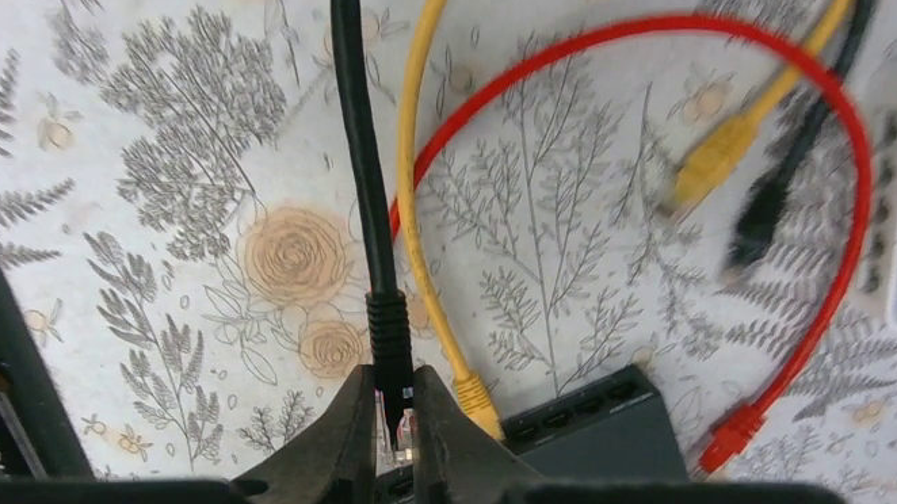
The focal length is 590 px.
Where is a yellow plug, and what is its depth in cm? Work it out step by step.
Location: (714, 159)
Endpoints: (693, 150), (724, 181)
Apparent size = √((724 - 693)² + (181 - 150)²) = 44 px
True size ≈ 1.6 cm
Distance from the camera = focal length × true size / apparent size = 590 × 1.6 / 44 = 21.5 cm
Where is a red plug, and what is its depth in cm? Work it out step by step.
Location: (737, 427)
Endpoints: (700, 463), (760, 411)
Apparent size = √((760 - 700)² + (463 - 411)²) = 79 px
True size ≈ 3.6 cm
Distance from the camera = focal length × true size / apparent size = 590 × 3.6 / 79 = 26.9 cm
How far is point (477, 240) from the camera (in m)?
0.228
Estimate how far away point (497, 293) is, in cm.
23.7
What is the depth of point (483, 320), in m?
0.241
